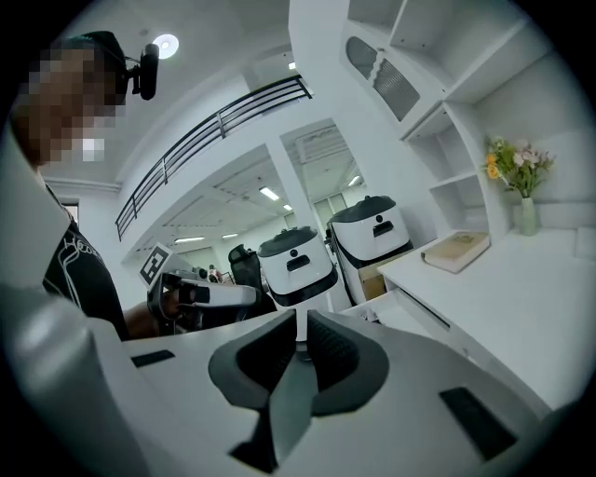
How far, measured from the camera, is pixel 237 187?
303.6cm

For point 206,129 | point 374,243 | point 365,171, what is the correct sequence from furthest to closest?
point 206,129 > point 365,171 > point 374,243

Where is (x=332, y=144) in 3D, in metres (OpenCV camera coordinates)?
(0.753, -2.169, 2.787)

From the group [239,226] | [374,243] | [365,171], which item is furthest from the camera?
[239,226]

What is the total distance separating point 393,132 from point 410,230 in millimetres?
857

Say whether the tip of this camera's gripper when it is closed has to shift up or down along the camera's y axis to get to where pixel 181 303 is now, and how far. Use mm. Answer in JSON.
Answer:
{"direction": "down", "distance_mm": 27}

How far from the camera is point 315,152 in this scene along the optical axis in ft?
9.414

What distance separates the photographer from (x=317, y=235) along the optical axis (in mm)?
1097

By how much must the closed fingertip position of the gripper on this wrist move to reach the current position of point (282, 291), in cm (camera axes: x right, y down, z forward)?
(-11.9, 32.2, 89.4)

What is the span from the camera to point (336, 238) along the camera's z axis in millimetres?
1211

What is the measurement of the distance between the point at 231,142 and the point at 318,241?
2.042 metres

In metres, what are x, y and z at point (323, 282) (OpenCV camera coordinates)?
(0.182, 0.322, 1.035)

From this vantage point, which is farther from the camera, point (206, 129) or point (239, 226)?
point (239, 226)

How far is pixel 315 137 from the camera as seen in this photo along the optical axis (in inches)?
91.41

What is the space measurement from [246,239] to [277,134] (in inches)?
165.02

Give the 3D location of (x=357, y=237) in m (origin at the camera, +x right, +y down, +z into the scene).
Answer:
(0.415, -0.024, 0.973)

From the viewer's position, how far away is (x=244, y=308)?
154 mm

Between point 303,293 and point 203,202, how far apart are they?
3155mm

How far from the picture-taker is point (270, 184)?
139.86 inches

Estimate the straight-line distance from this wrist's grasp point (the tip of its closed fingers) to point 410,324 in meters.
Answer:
0.603

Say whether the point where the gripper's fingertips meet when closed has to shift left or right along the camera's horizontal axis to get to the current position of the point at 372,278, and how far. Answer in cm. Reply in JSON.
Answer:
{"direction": "right", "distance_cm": 39.6}

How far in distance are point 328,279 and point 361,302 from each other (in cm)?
38.6

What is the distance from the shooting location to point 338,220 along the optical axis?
3.539 ft

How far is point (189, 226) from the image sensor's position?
3.647m

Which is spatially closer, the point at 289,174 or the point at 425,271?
the point at 425,271

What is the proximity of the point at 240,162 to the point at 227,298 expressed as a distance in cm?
239.0
